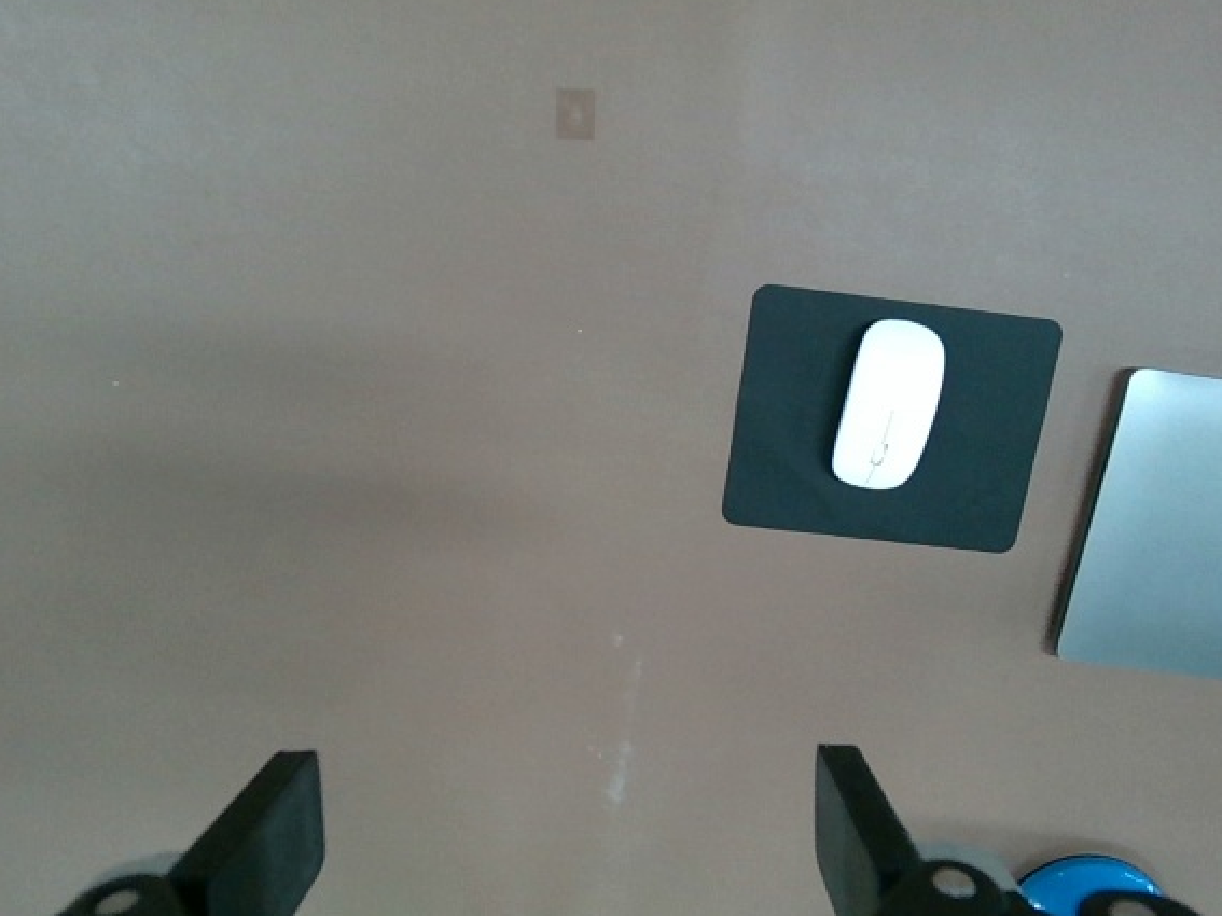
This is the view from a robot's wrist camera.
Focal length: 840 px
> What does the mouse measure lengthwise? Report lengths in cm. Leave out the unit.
11.1
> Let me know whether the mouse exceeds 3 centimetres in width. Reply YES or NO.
YES
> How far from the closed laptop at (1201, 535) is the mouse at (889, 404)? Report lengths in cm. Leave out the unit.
24.8
